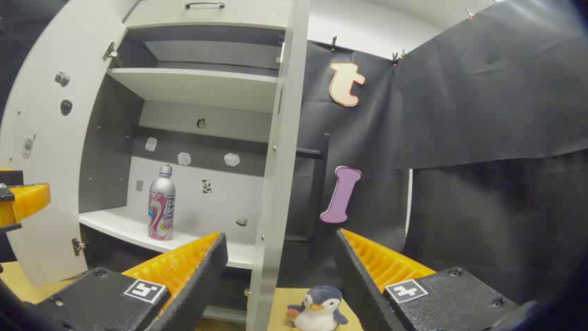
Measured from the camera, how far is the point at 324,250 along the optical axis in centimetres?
90.4

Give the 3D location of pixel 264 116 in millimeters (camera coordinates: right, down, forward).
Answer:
(-82, -157, 607)

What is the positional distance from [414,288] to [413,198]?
36.58 inches

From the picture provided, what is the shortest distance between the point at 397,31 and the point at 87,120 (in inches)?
83.29

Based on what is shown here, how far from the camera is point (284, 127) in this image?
17.5 cm

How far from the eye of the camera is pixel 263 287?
16.8 centimetres

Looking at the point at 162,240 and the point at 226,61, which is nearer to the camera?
the point at 162,240

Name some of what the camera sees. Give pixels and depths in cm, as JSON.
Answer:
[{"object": "bottle", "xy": [162, 203], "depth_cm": 40.6}, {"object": "shelf", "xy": [122, 225], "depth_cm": 39.8}, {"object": "toy penguin", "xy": [315, 312], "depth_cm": 46.3}]

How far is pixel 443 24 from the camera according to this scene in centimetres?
152.5

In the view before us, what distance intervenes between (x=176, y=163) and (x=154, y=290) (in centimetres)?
56.6

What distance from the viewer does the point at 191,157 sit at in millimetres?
567

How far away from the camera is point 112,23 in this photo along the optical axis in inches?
11.64

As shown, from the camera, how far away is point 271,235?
0.555 ft

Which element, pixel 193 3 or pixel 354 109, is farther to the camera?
pixel 354 109

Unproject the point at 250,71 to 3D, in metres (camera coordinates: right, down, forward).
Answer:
(-0.133, -0.333, 0.631)

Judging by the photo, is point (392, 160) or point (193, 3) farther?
point (392, 160)

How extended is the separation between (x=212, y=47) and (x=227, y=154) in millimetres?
354

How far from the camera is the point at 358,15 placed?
138.9cm
